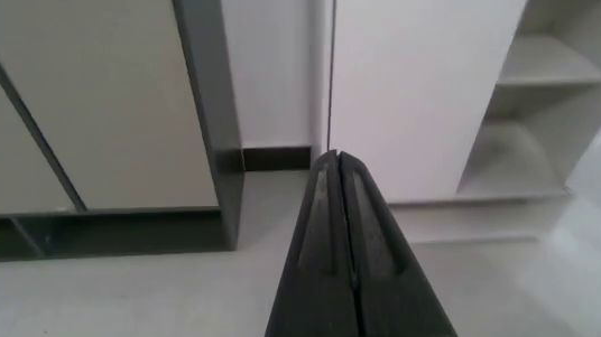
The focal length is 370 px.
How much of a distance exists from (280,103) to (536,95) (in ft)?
1.799

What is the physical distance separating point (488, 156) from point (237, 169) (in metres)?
0.536

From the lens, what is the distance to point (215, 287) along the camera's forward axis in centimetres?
69.5

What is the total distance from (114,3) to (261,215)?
51.0 centimetres

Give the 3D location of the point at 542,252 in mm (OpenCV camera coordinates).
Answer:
(505, 176, 745)

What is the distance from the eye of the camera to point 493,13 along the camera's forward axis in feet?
1.534

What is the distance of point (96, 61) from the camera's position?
1.601 ft

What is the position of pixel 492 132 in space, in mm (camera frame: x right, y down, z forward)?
(429, -80, 809)

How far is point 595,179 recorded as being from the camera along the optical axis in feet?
2.072

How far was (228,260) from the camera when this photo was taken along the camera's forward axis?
741 millimetres

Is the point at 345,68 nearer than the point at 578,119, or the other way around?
the point at 345,68

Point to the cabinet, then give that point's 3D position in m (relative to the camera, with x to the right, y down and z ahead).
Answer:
(422, 74), at (0.172, -0.133, 0.517)

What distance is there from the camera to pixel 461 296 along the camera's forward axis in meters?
0.679

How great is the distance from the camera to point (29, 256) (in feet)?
2.402

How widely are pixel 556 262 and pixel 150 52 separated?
83.4 centimetres

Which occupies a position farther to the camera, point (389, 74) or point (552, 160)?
point (552, 160)

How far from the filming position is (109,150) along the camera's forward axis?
0.576 metres
